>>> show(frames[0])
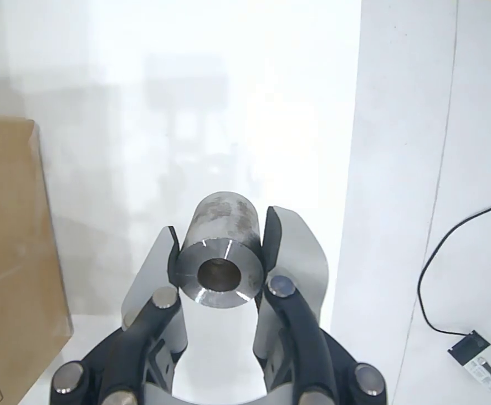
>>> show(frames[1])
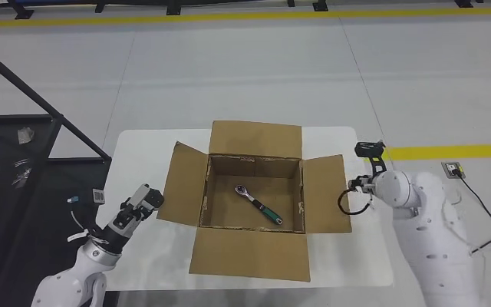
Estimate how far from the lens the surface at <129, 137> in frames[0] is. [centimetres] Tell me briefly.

The depth is 23.8 cm.

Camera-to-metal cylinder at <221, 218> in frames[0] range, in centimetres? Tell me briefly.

About 11.6 cm.

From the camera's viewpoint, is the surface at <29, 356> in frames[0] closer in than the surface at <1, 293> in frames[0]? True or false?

false

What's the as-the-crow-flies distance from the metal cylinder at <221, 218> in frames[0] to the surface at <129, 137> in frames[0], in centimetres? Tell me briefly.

About 16.8 cm.

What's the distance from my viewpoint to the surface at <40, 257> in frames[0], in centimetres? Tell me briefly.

It's roughly 24.1 cm from the lens.

